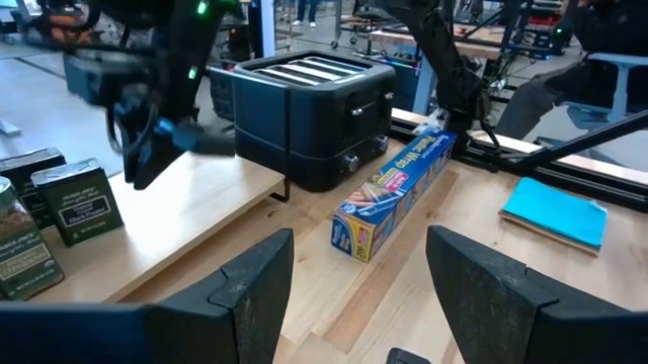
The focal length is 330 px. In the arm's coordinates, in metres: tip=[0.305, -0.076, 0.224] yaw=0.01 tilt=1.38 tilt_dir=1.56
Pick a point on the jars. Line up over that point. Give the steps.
Jars: at (20, 252)
Where the gripper would land: below the picture
Error right in the picture ≈ -0.257 m
Error up in the picture ≈ 0.122 m
Picture right, in the arm's axes = (cos(yaw), sin(yaw)) = (cos(0.01), sin(0.01)) = (1.000, 0.010)
Picture up, in the arm's axes = (-sin(yaw), cos(yaw)) = (-0.010, 1.000)
Move = error right × picture right + error up × picture up = -0.257 × (1.000, 0.010) + 0.122 × (-0.010, 1.000) = (-0.258, 0.119) m
Target = tip + move = (0.305, -0.076) + (-0.258, 0.119) = (0.047, 0.043) m
Length of the move = √((-0.258)² + 0.119²) = 0.284 m
Lined up before moving (within 0.02 m)? 0.284 ≥ 0.02, so no
